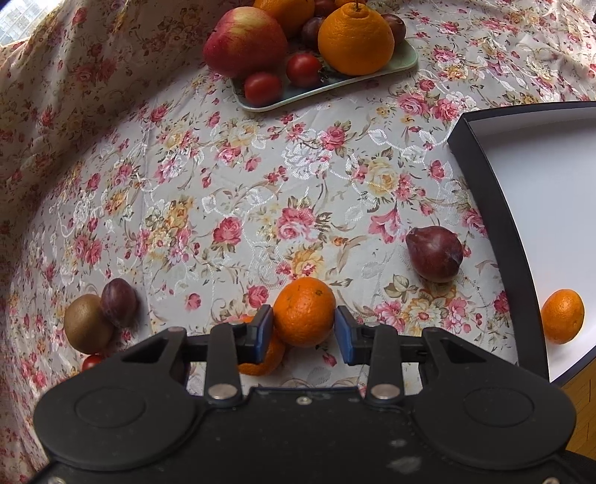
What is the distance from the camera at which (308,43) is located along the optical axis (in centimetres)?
22.3

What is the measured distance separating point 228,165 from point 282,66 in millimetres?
113

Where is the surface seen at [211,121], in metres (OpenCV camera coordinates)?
(-0.089, -0.116, 0.234)

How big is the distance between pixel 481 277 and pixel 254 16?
274 mm

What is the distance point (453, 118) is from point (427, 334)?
0.202 meters

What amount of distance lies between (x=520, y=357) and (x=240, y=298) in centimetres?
22.1

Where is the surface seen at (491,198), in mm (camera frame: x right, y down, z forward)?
(127, -31, 157)

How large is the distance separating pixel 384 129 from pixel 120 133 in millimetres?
290

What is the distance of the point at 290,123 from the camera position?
0.724 feet

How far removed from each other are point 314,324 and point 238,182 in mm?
135

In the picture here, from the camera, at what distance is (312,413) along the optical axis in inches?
1.98

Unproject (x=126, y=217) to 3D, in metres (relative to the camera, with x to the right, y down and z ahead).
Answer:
(-0.172, -0.026, 0.226)

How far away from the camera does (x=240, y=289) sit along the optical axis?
19.6 cm

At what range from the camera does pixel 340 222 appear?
19.6cm

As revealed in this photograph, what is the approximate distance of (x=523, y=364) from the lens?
0.147m

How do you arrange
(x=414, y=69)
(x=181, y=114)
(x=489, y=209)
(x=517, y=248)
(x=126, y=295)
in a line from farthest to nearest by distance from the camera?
(x=181, y=114) > (x=414, y=69) > (x=126, y=295) > (x=489, y=209) > (x=517, y=248)

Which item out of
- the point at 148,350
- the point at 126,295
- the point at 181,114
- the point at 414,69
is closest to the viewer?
the point at 148,350

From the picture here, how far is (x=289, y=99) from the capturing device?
8.42 inches

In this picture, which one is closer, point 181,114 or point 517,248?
point 517,248

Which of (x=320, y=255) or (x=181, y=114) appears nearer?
(x=320, y=255)

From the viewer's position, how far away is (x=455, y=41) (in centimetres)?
21.9

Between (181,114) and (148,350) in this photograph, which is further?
(181,114)

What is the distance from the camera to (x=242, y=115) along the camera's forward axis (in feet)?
0.760
